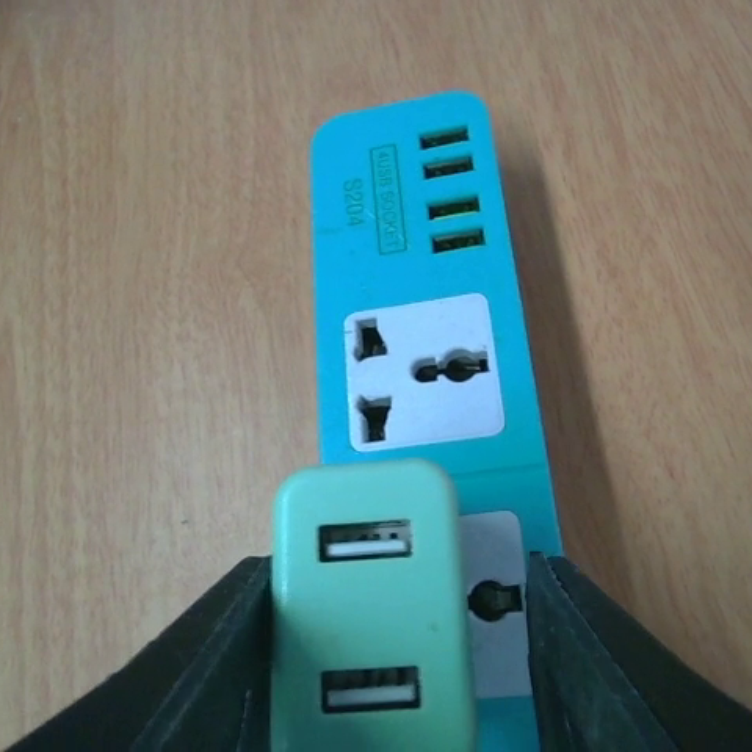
1. Rotating the picture 90 degrees counterclockwise, which would sit farther right, the green USB charger or the power strip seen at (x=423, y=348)?
The green USB charger.
2. If the robot must leave behind whichever item appears nearer the top of the photo, which of the power strip or the green USB charger does it take?
The green USB charger.
